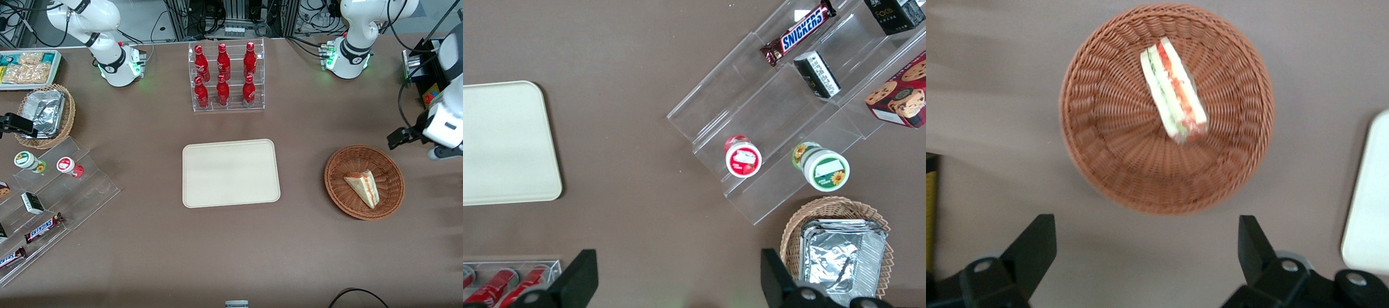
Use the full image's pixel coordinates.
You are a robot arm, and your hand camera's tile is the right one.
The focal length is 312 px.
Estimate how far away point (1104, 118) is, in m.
0.472
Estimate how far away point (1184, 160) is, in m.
0.481
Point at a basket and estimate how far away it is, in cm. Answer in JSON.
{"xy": [1098, 124], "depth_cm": 47.4}
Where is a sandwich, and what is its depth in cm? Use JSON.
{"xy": [1172, 90], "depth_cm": 37.3}
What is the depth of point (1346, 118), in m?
0.480
